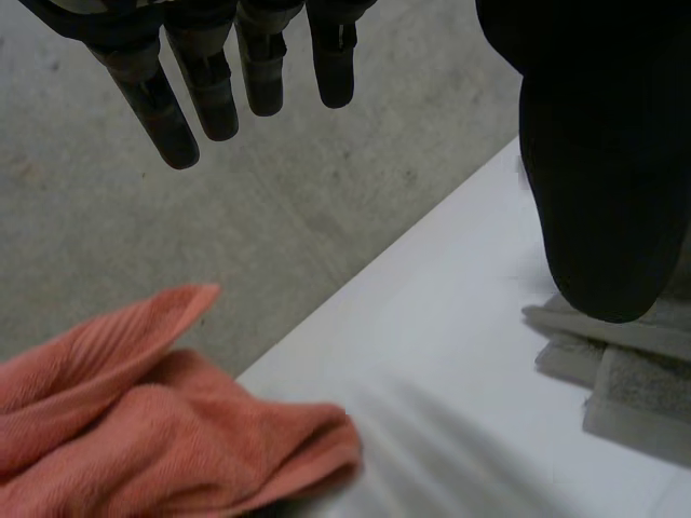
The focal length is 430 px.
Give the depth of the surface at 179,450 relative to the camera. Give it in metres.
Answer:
That's 0.244 metres.
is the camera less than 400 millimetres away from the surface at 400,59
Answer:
nope
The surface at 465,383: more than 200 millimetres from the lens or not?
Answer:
yep
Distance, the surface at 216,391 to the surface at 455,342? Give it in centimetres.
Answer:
They're about 20.1 centimetres apart.
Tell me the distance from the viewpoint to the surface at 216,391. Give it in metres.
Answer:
Roughly 0.319 metres.
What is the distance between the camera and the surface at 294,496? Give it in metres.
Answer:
Around 0.323 metres.
